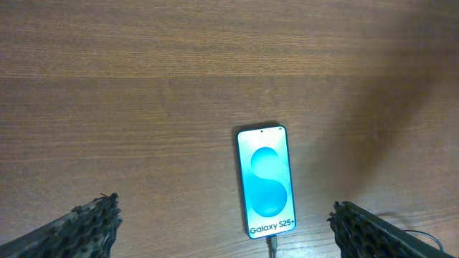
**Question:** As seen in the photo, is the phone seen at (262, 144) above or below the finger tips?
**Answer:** The phone seen at (262, 144) appears above the finger tips in the photo.

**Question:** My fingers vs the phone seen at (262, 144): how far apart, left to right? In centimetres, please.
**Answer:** Best guess: 4.5 cm right.

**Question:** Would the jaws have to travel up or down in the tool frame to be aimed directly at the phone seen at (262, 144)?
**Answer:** Go down.

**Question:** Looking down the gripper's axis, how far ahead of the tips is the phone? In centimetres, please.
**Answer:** Roughly 21.5 cm ahead of the tips.

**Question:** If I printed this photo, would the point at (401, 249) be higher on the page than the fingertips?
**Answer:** No.

